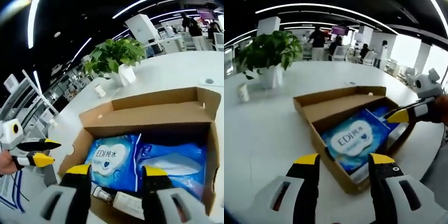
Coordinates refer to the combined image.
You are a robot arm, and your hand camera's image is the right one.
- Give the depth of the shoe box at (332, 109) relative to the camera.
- 25.2 cm
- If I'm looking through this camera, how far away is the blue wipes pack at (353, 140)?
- 22.3 cm
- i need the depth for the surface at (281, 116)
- 31.1 cm
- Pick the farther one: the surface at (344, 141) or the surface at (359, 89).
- the surface at (359, 89)
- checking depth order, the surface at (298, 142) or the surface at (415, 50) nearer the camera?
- the surface at (298, 142)
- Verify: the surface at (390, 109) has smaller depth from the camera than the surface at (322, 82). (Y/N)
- Y
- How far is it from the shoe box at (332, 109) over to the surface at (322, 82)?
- 34.3 cm
